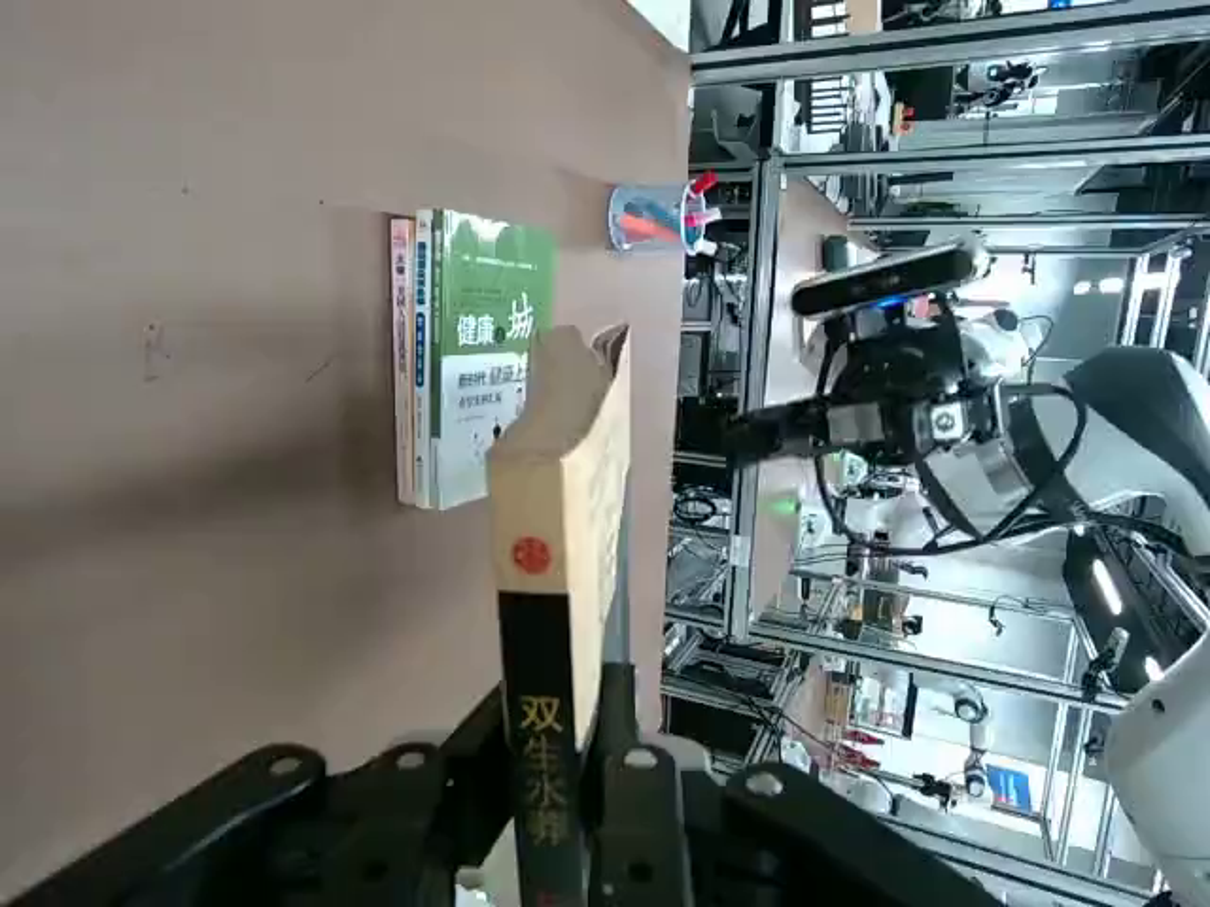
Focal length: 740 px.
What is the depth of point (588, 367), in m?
0.123
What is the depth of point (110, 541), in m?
0.398
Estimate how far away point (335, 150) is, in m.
0.509
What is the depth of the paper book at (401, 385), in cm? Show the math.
Physical span ≈ 22.7 cm
Endpoints: (401, 218), (401, 501)
Span in pixels = 501 - 218 = 283 px
Depth = focal length · physical span / span in pixels = 740 · 22.7 / 283 = 59.4 cm
